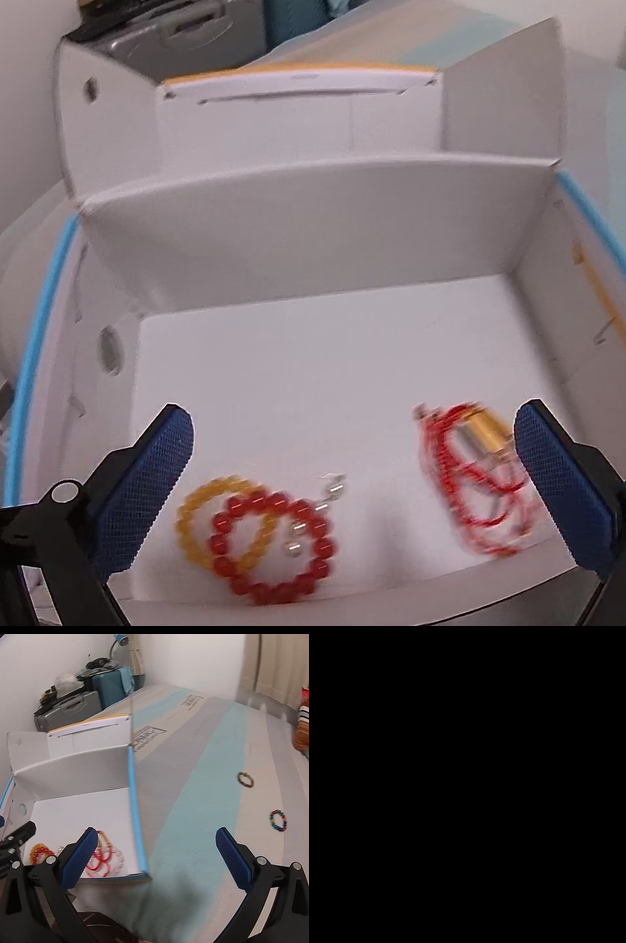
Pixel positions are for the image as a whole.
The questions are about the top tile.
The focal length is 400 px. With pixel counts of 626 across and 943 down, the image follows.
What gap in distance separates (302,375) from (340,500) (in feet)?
0.30

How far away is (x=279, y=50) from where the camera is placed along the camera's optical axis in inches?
29.34

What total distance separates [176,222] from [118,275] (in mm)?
70

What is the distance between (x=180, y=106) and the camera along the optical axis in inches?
15.74

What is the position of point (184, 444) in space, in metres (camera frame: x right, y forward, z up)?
(-0.037, 0.107, -0.038)

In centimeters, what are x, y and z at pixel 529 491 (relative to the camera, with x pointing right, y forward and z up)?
(13.9, 21.6, -11.9)

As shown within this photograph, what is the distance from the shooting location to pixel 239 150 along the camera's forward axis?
1.403 ft

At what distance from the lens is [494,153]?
0.33 meters

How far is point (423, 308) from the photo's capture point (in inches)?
12.23

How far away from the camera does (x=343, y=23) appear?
79.9 cm

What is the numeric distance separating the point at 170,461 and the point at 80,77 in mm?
272

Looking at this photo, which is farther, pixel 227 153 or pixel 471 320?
pixel 227 153

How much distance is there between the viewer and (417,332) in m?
0.30

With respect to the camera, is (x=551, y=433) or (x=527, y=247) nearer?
(x=551, y=433)

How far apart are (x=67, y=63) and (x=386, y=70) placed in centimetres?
35.0

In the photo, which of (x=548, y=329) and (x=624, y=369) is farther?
(x=548, y=329)

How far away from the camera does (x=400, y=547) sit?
0.685 ft
